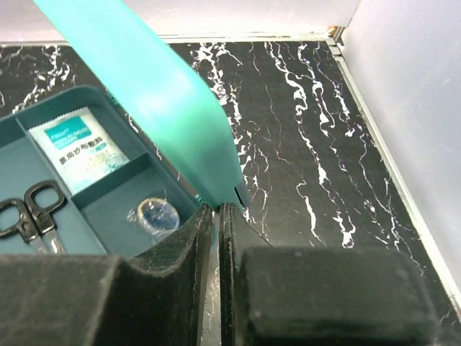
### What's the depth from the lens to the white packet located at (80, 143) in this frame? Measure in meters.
0.273m.

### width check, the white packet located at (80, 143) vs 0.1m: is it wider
No.

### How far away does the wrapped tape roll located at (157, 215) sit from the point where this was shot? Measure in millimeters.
241mm.

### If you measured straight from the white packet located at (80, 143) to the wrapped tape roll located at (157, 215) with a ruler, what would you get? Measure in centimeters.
11.0cm.

